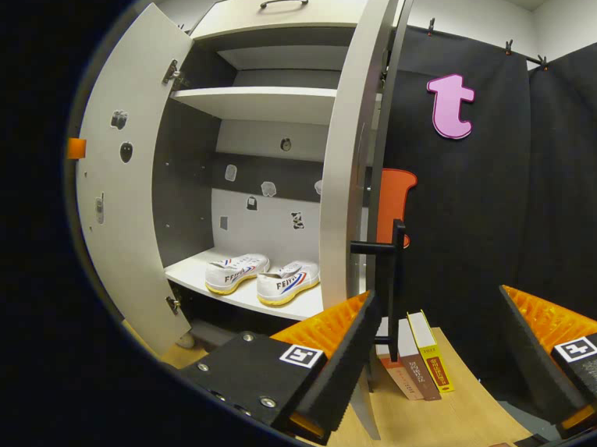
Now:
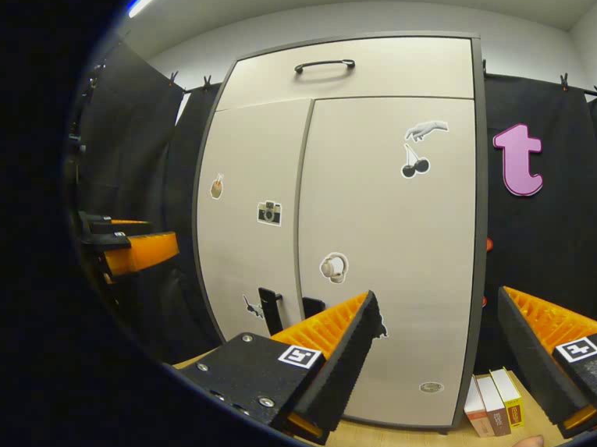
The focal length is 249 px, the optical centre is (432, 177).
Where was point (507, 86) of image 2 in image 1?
[453, 44]
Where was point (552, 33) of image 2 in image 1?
[514, 11]
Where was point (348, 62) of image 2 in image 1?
[303, 0]
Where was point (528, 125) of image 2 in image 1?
[464, 77]
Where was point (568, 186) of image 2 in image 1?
[497, 136]
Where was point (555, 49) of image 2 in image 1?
[514, 24]
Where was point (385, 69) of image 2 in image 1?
[330, 4]
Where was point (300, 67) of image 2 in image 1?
[264, 4]
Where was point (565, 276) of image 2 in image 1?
[489, 223]
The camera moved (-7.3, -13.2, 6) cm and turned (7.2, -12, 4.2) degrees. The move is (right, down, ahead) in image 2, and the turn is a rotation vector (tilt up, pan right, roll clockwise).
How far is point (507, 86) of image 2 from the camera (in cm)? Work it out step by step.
In image 1: (453, 44)
Lens distortion: too large to triangulate
Depth: about 91.2 cm
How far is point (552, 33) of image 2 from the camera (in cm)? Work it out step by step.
In image 1: (514, 11)
Lens distortion: too large to triangulate
Depth: about 175.7 cm
